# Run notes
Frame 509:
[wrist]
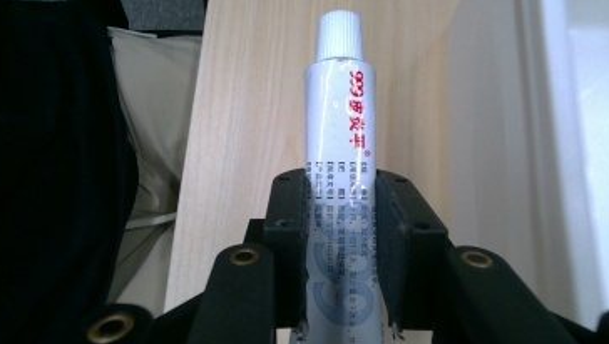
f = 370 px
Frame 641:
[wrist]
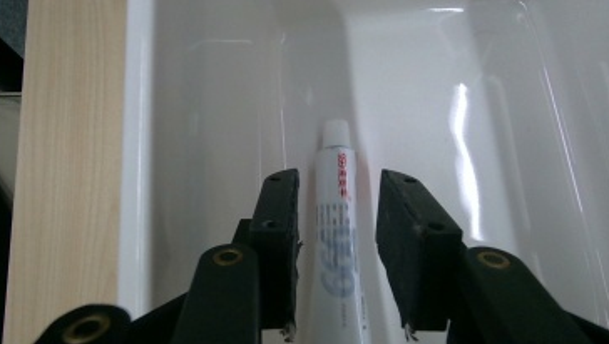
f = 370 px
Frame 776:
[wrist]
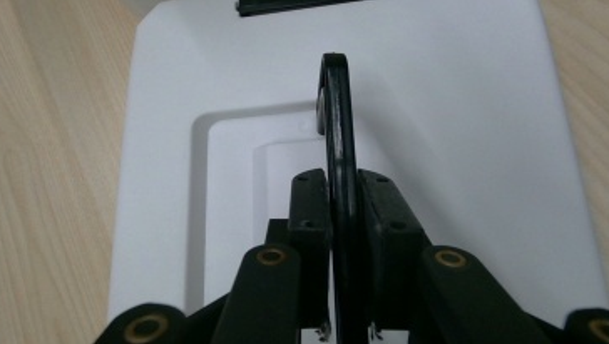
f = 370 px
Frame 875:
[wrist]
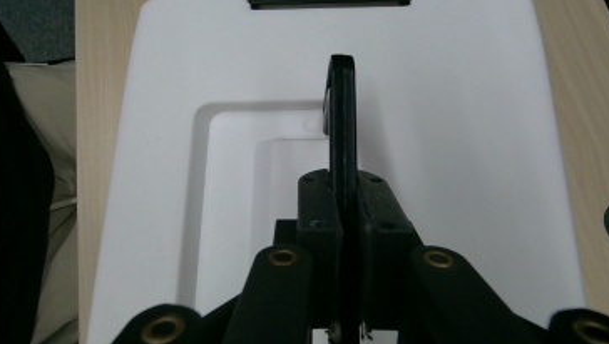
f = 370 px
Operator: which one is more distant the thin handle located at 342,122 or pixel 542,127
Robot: pixel 542,127
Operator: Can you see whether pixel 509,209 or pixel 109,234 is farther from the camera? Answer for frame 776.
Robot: pixel 109,234
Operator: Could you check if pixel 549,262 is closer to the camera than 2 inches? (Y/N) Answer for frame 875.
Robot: N
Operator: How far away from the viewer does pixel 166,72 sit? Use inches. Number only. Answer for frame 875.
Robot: 6.4
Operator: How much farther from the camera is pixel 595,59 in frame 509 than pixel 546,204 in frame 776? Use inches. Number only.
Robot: 4.5
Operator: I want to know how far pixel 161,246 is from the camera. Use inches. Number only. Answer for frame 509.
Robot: 13.3
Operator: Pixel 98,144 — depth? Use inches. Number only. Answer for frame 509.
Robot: 11.7
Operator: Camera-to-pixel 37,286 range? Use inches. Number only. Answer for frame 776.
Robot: 6.9
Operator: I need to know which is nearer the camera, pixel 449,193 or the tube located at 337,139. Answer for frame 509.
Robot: tube located at 337,139
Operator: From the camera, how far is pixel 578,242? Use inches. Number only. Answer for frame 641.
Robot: 7.2
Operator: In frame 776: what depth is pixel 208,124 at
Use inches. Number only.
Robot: 6.1
